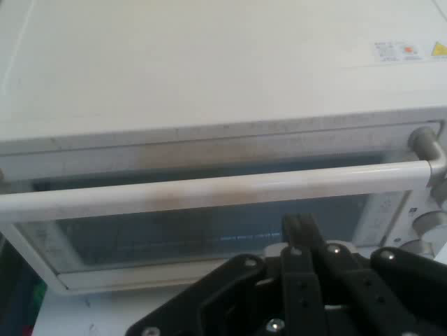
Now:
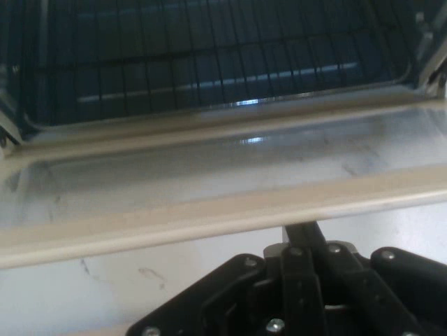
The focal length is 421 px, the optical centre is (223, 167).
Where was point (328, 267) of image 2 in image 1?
on the gripper
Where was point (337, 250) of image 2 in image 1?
on the gripper
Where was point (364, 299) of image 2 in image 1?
on the gripper
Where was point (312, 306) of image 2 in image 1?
on the gripper
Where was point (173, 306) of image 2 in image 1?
on the gripper
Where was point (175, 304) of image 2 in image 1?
on the gripper
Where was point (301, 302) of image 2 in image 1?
on the gripper
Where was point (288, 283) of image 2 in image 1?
on the gripper
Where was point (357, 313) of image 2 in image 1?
on the gripper
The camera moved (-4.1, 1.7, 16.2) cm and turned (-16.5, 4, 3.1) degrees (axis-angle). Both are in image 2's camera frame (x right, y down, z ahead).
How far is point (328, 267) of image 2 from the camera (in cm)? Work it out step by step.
Same point in image 1: it moves with the camera, so can't triangulate
Depth ≈ 12.8 cm
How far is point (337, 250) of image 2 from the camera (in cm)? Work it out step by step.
Same point in image 1: it moves with the camera, so can't triangulate
Depth ≈ 13.7 cm
